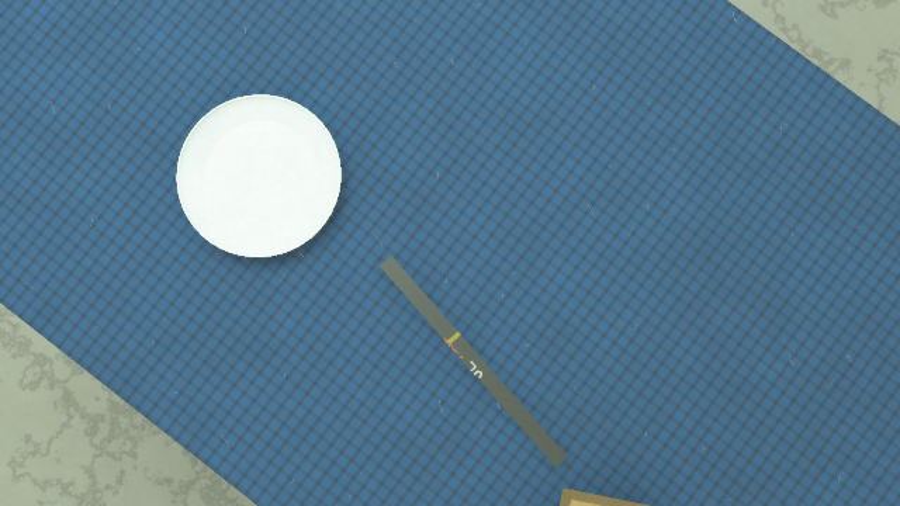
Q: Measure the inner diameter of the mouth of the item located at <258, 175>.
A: 16 cm
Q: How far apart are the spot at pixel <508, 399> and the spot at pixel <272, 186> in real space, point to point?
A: 32 cm
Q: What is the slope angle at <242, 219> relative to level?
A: 0°
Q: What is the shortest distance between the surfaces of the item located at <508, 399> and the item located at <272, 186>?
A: 7 cm
